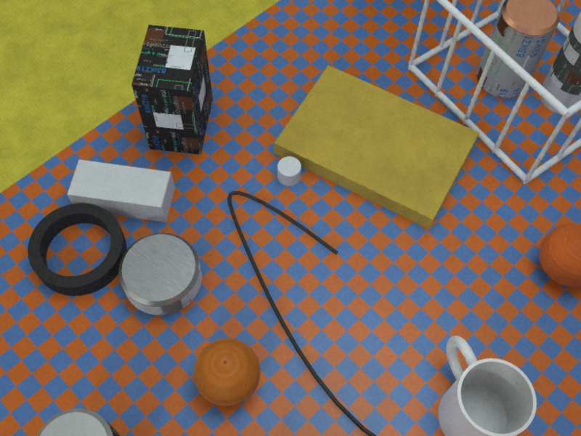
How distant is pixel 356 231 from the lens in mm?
795

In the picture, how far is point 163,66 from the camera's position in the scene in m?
0.745

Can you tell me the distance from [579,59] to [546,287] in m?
0.264

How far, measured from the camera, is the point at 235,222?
79.3 cm

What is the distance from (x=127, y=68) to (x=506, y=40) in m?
1.246

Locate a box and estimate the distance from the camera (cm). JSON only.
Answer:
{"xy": [123, 190], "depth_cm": 77.3}

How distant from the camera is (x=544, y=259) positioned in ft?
2.444

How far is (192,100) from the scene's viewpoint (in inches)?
29.64

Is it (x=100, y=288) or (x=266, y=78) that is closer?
(x=100, y=288)

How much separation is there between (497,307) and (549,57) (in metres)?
0.372

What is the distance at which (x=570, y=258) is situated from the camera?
72.1 centimetres

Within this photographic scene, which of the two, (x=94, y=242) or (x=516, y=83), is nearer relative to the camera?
(x=94, y=242)

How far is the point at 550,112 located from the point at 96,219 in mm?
573

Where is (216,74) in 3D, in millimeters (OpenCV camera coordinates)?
(-95, -185, 898)

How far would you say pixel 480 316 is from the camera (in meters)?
0.749

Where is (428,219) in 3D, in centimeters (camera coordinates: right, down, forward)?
(15.6, 0.2, 78.2)

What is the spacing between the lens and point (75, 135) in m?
1.730

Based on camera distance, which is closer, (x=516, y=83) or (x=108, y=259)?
(x=108, y=259)
